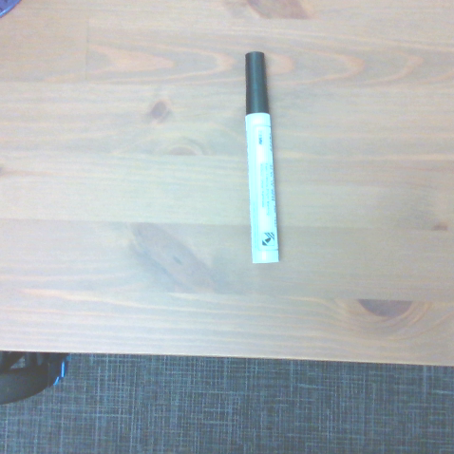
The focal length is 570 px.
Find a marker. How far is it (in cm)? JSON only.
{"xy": [264, 220], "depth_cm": 36.0}
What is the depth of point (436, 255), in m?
0.372
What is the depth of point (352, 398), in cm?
108.2
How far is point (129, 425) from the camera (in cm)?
109.2
